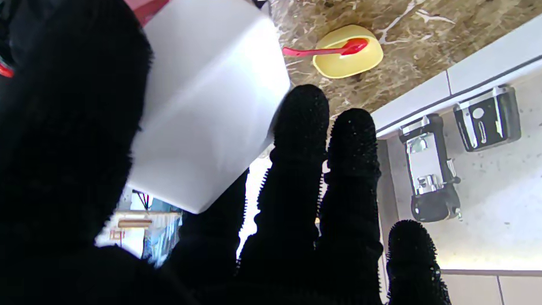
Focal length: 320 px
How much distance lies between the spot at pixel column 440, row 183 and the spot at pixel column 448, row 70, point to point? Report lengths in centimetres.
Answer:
They're about 23 centimetres apart.
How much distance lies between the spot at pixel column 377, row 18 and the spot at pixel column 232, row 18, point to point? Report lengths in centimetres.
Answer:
They're about 41 centimetres apart.
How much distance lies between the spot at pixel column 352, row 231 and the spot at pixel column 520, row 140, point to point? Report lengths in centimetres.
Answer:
They're about 59 centimetres apart.
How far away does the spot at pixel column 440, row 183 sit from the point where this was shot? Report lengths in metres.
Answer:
That's 0.68 metres.
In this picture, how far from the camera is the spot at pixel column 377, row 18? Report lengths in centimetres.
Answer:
44 centimetres from the camera.
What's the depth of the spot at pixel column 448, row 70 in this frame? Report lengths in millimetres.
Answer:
649 millimetres, roughly.
